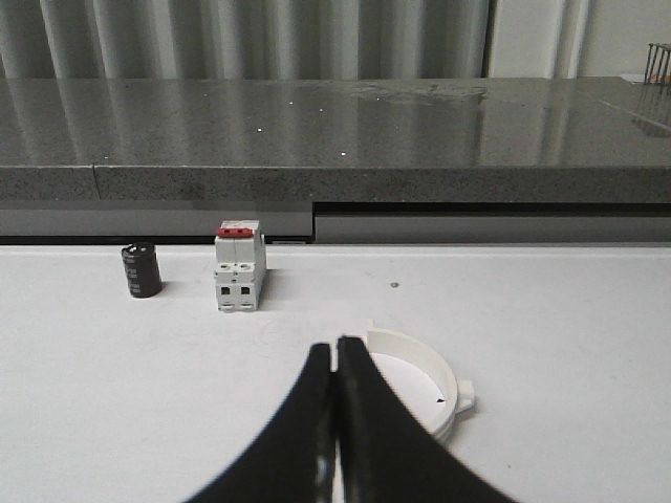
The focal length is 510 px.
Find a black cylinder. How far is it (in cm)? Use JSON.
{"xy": [141, 264], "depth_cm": 48.0}
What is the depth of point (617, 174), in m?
0.528
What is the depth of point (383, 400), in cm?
8.6
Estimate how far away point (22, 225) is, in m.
0.590
